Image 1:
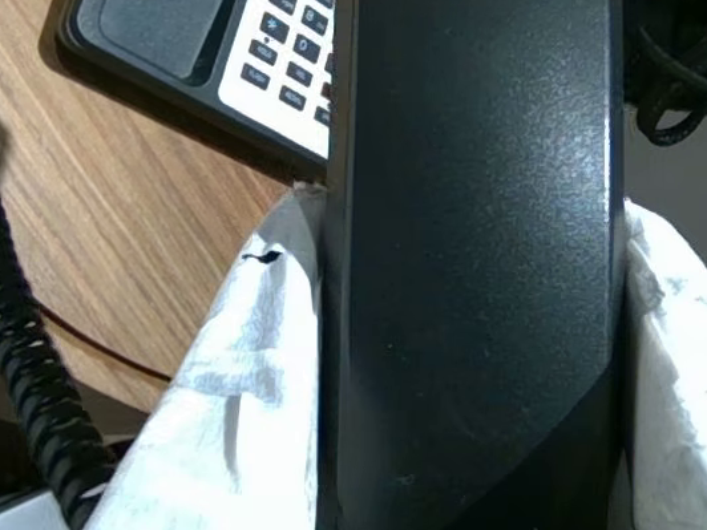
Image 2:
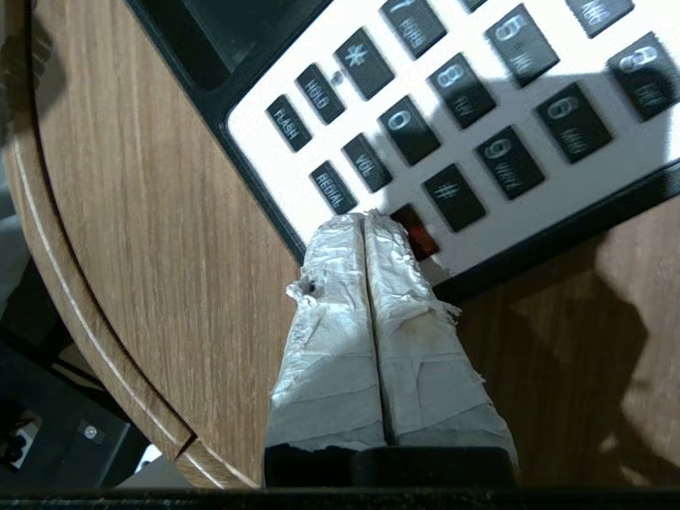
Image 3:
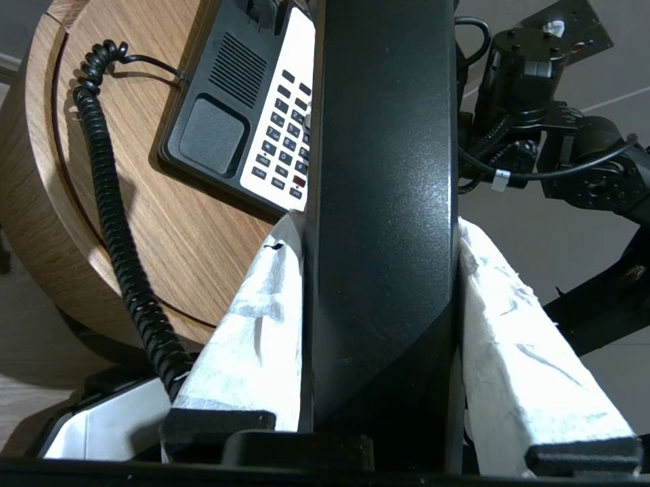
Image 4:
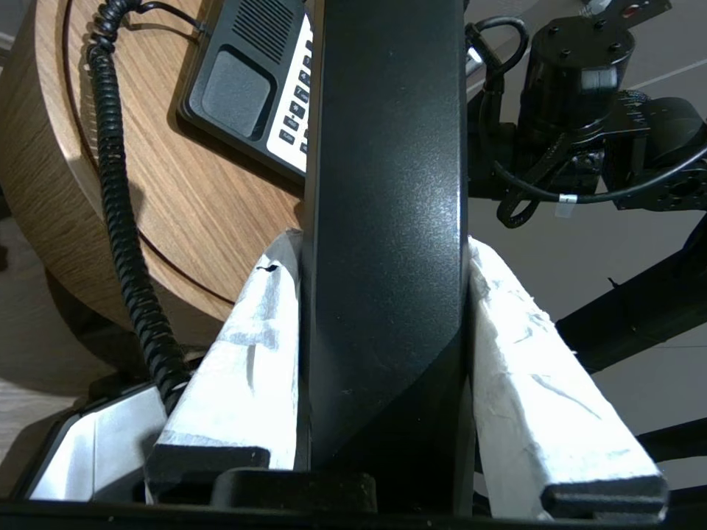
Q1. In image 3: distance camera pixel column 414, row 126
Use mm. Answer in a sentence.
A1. Pixel column 414, row 126 sits about 96 mm away.

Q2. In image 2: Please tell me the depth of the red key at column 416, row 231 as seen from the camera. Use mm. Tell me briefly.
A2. Close to 117 mm.

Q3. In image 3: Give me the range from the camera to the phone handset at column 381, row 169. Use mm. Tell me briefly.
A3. 96 mm.

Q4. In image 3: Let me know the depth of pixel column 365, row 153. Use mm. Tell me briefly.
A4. Close to 96 mm.

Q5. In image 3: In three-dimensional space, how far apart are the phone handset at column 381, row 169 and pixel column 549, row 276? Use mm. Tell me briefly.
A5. 962 mm or so.

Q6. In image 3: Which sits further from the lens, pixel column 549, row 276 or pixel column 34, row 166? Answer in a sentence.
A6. The more distant is pixel column 549, row 276.

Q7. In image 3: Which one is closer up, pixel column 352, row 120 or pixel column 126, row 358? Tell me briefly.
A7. Looks like pixel column 352, row 120.

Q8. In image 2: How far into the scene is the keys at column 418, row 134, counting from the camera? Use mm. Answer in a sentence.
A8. It's about 110 mm away.

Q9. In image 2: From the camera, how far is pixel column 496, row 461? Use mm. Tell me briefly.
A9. Approximately 66 mm.

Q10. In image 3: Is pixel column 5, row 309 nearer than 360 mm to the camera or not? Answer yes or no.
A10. No

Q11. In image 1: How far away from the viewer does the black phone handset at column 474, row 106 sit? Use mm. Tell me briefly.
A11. Roughly 97 mm from the viewpoint.

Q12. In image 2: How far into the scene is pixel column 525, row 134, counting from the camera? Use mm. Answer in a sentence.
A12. I'd say 101 mm.

